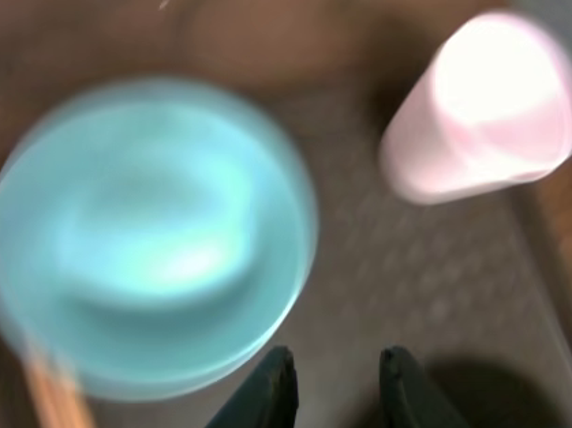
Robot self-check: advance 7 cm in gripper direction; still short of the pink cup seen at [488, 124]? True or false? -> True
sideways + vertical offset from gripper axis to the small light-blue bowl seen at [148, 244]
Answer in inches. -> 3.7 in to the left, then 1.4 in down
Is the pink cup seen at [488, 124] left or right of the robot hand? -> Right
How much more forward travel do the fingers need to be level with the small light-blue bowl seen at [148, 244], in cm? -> 11.6 cm
